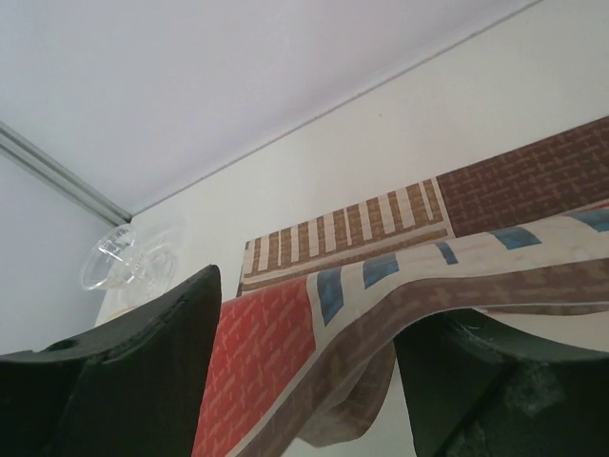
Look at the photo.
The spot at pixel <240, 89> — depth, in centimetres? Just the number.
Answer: 57.9
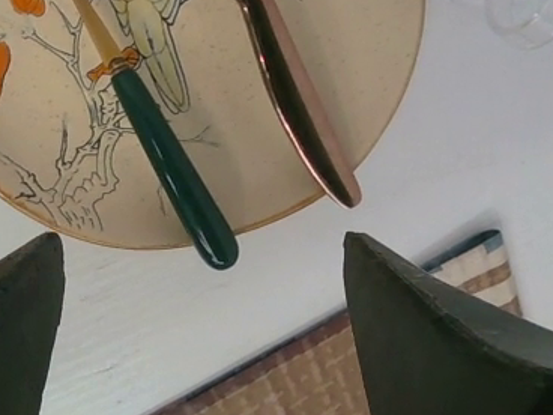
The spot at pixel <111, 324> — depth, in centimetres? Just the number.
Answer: 25.2
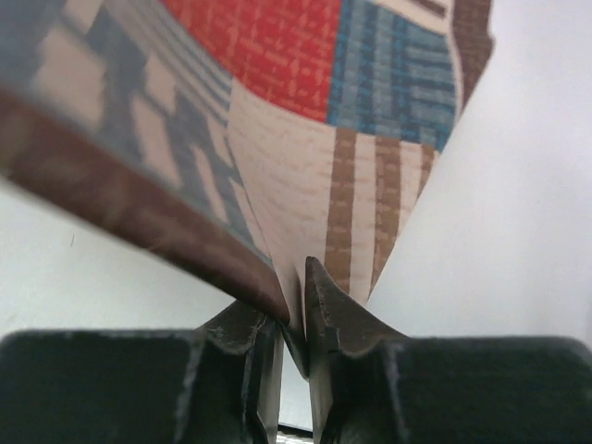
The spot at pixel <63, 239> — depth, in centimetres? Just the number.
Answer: 15.6
